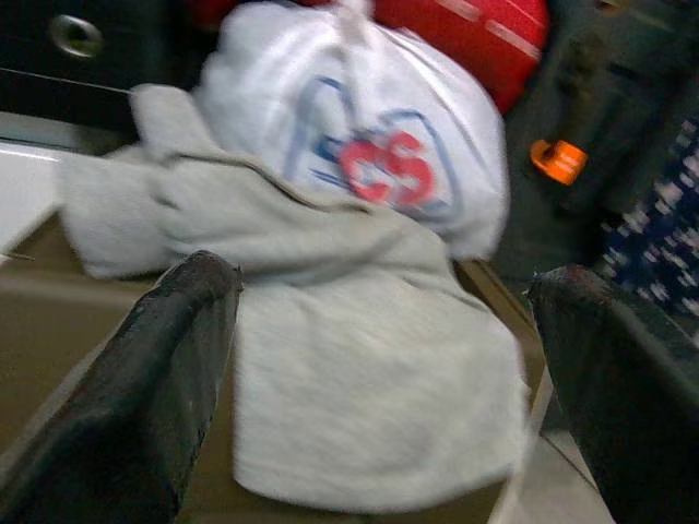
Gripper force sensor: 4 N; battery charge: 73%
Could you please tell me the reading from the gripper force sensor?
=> It is 4 N.
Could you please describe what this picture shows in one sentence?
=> A light grey piece of fabric lies over a brownish surface between two dark gripper fingers, with a tied white plastic bag, something red and other items behind it.
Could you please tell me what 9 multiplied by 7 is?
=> Nine multiplied by seven is 63.
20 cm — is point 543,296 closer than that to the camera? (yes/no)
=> yes
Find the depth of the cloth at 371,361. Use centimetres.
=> 27.1 cm
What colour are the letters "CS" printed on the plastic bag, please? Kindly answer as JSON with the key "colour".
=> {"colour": "red"}
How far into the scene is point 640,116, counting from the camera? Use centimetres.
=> 80.7 cm
